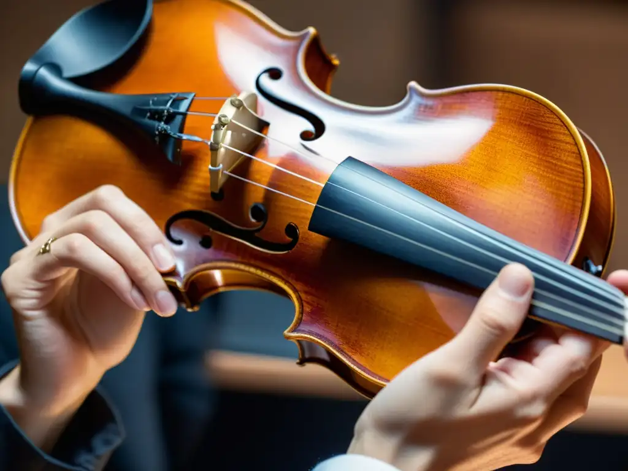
**Question:** Relative to the violin bridge near x=234, y=137, how far back does pixel x=139, y=352 sit?
1: 14 centimeters
2: 20 centimeters
**Answer:** 2: 20 centimeters

**Question:** Estimate the distance that separates the f-hole near x=291, y=106 and pixel x=139, y=352.
1: 27 centimeters
2: 49 centimeters
3: 167 centimeters
4: 91 centimeters
**Answer:** 1: 27 centimeters

**Question:** What's the depth to the f-hole near x=291, y=106?
1: 86 centimeters
2: 178 centimeters
3: 42 centimeters
4: 366 centimeters
**Answer:** 3: 42 centimeters

**Question:** distance from camera to pixel x=306, y=264?
1: 38 centimeters
2: 121 centimeters
3: 68 centimeters
**Answer:** 1: 38 centimeters

**Question:** Pixel x=447, y=135 is less than 60 centimeters from camera, true?
1: No
2: Yes
**Answer:** 2: Yes

**Question:** From where this photo was taken, how far away is pixel x=125, y=80?
1: 74 centimeters
2: 46 centimeters
**Answer:** 2: 46 centimeters

**Question:** How far are pixel x=125, y=80 and the violin bridge near x=234, y=137 from each other?
1: 10 centimeters
2: 35 centimeters
3: 15 centimeters
4: 23 centimeters
**Answer:** 1: 10 centimeters

